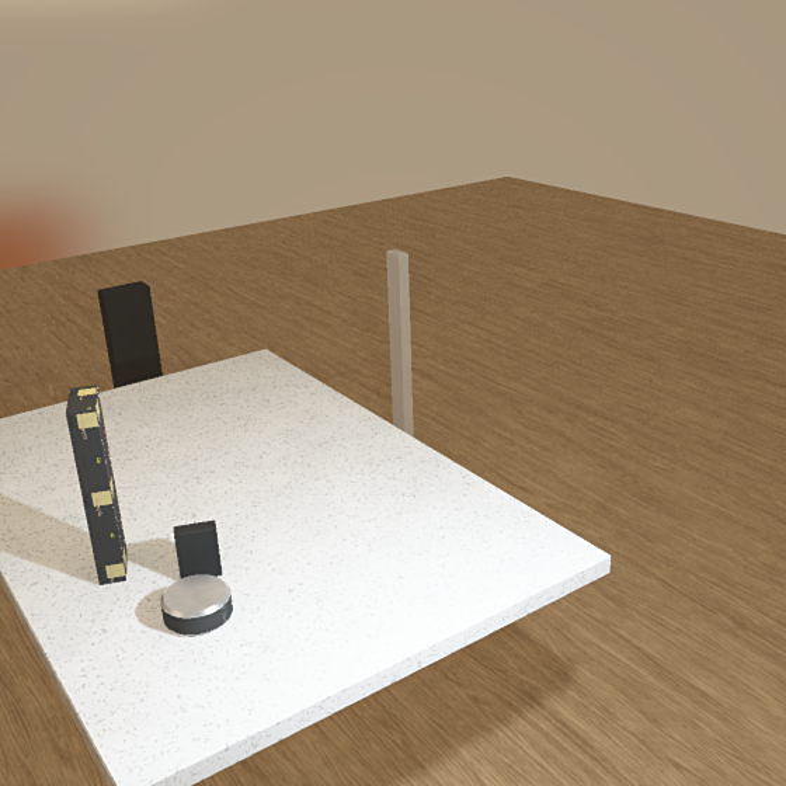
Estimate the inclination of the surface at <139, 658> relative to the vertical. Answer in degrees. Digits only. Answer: 90
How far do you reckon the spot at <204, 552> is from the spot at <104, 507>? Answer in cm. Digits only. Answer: 14
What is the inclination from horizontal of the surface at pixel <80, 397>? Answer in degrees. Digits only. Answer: 0
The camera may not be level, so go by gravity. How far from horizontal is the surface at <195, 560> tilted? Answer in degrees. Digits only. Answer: 90
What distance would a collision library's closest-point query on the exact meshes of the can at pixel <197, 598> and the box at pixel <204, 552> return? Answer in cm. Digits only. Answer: 4
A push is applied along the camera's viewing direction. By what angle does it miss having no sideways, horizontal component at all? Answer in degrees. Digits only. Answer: 66
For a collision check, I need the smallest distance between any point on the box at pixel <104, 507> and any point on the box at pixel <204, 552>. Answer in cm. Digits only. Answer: 7
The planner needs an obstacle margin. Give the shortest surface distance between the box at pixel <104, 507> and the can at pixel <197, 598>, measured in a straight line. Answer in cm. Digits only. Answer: 9
